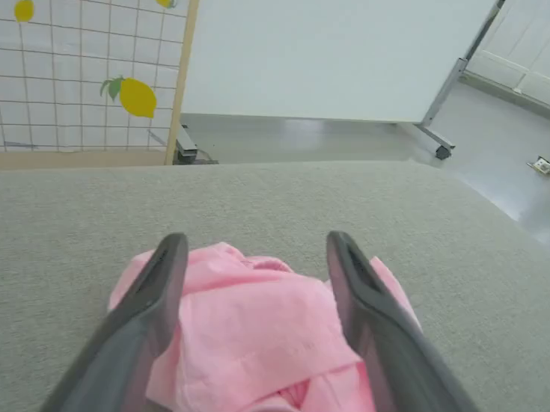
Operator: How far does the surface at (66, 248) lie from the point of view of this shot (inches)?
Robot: Looks like 9.2 inches.
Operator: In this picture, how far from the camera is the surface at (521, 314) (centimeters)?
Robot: It's roughly 35.4 centimeters from the lens.
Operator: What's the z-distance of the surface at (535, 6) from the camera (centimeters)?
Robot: 301.6 centimeters.
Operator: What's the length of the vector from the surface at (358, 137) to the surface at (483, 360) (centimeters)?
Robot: It's about 132.8 centimeters.
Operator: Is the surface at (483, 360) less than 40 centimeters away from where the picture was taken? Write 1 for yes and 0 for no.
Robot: 1
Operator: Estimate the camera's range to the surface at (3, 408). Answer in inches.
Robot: Approximately 6.0 inches.
